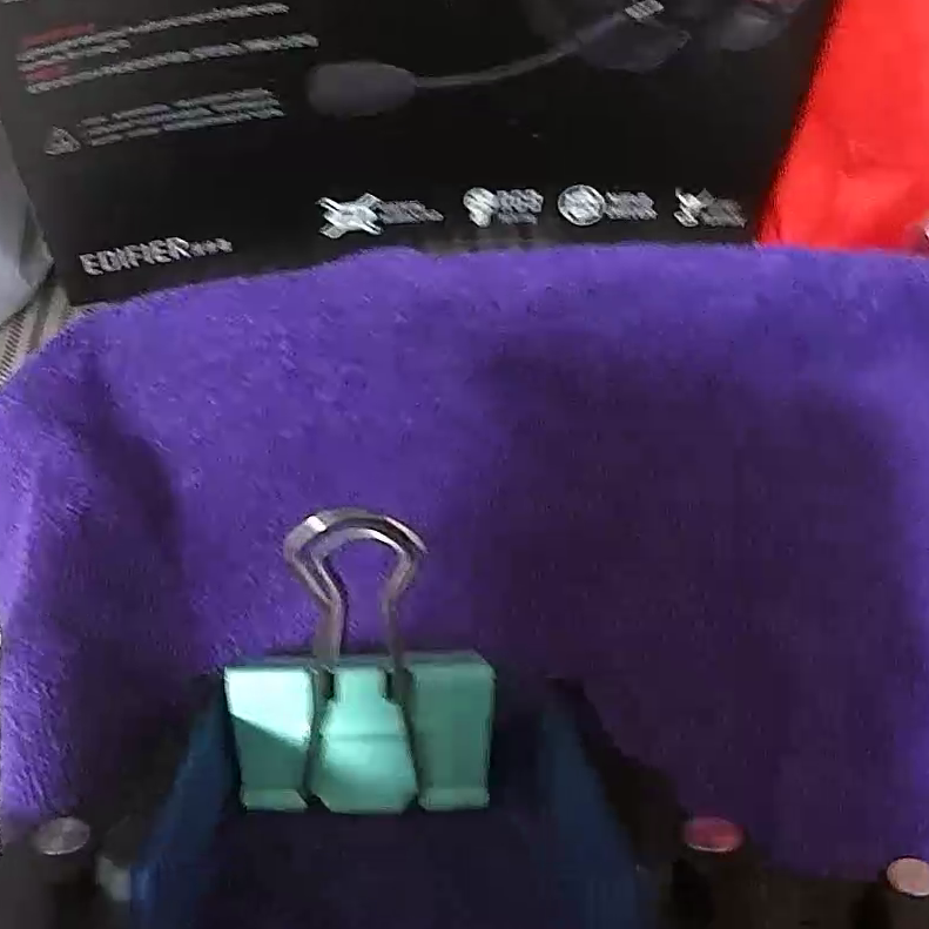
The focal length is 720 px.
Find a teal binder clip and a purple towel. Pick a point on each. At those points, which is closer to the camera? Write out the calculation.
Teal binder clip: pixel (385, 733), depth ≈ 10.8 cm
Purple towel: pixel (738, 489), depth ≈ 14.7 cm
Comparison: 10.8 < 14.7
Closer: teal binder clip
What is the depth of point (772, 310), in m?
0.14
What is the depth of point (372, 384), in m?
0.14
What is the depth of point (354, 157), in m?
0.16
